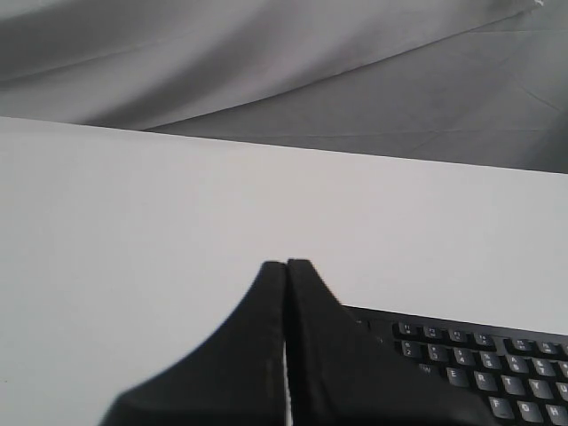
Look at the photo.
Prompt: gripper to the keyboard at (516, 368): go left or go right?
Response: Right, judging by the image.

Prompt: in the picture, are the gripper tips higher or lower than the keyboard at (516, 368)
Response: In the picture, the gripper tips appear higher than the keyboard at (516, 368).

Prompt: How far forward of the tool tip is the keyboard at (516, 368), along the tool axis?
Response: I'd say 0.145 meters.

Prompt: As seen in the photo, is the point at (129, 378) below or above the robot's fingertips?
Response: The point at (129, 378) appears below the robot's fingertips in the photo.

